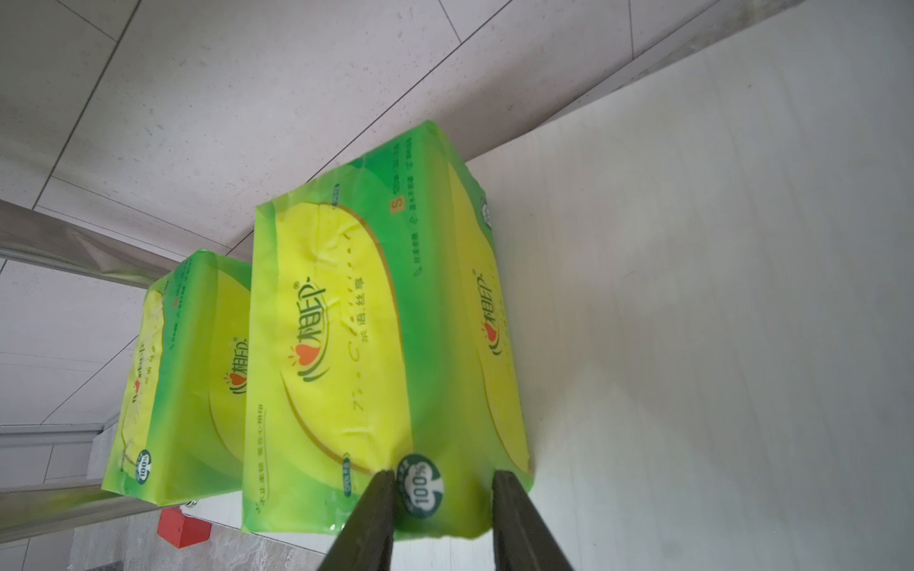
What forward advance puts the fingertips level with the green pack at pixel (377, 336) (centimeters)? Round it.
3 cm in the pointing direction.

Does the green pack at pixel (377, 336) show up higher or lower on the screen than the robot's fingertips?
In the image, the green pack at pixel (377, 336) appears higher than the robot's fingertips.

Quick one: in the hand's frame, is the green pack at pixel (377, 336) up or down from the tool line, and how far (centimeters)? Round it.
You'd move 3 cm up.

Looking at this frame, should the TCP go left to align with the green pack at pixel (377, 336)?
Yes.

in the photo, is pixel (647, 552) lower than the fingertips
Yes.

